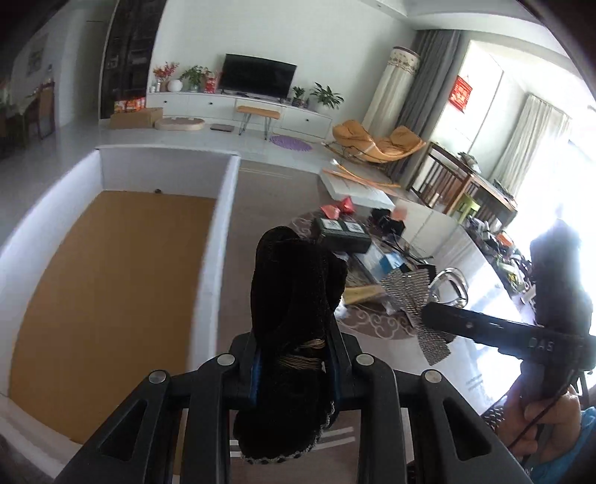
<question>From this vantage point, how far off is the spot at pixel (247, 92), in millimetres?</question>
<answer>The spot at pixel (247, 92) sits 2286mm from the camera.</answer>
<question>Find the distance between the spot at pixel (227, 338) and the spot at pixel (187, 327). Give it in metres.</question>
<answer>The distance of the spot at pixel (227, 338) from the spot at pixel (187, 327) is about 0.051m.</answer>
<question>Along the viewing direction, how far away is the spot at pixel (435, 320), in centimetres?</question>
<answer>The spot at pixel (435, 320) sits 14.6cm from the camera.</answer>
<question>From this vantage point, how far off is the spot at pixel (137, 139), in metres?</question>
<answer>Relative to the camera, the spot at pixel (137, 139) sits at a depth of 1.778m.</answer>
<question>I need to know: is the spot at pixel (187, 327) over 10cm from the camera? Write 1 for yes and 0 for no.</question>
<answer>1</answer>
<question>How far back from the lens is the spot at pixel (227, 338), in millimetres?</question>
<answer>The spot at pixel (227, 338) sits 254mm from the camera.</answer>
